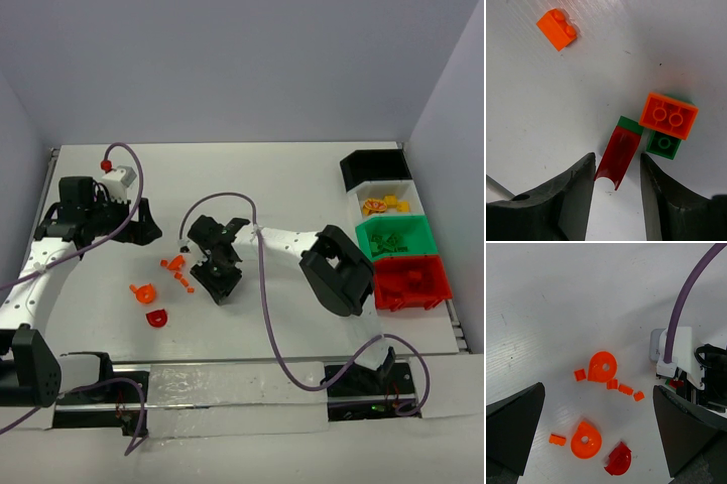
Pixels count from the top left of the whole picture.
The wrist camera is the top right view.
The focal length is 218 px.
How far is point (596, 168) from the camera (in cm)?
16.5
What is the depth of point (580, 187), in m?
0.104
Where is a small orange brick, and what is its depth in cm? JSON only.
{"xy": [556, 28], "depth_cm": 10.2}
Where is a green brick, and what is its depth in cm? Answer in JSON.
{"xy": [663, 145], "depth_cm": 11.7}
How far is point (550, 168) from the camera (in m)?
0.184
